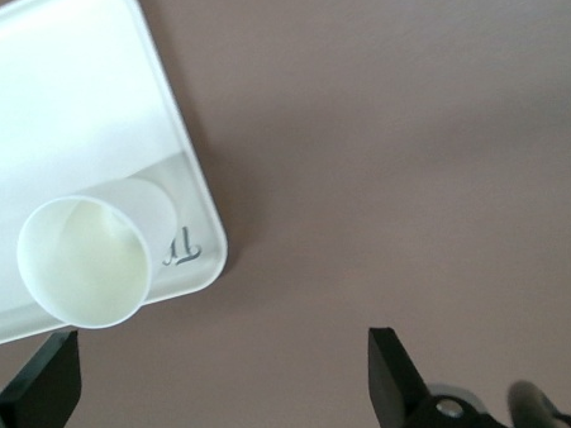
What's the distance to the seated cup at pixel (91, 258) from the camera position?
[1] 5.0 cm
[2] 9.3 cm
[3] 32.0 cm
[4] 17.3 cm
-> 3
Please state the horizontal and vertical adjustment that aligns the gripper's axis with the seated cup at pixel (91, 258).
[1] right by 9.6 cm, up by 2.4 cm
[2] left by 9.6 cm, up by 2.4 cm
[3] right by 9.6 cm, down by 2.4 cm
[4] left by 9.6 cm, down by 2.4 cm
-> 4
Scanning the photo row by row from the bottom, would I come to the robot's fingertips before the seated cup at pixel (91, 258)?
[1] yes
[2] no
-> 1
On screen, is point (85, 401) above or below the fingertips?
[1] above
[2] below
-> 2
